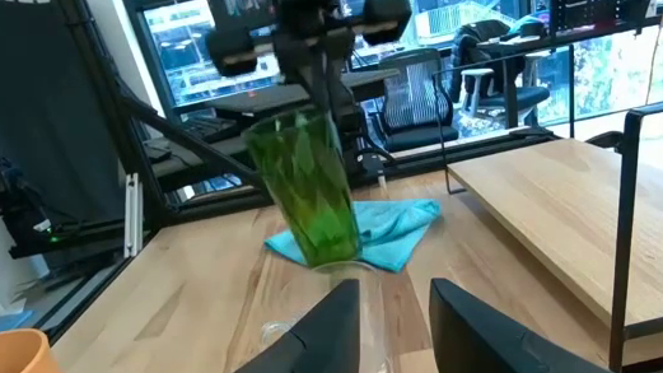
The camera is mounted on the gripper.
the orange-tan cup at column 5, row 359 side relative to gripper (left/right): Left.
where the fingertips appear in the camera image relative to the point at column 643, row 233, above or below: Below.
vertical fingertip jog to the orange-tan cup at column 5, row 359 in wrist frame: 11 centimeters down.
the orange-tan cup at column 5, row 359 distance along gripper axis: 11 centimeters.
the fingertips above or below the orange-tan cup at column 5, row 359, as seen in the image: Above.
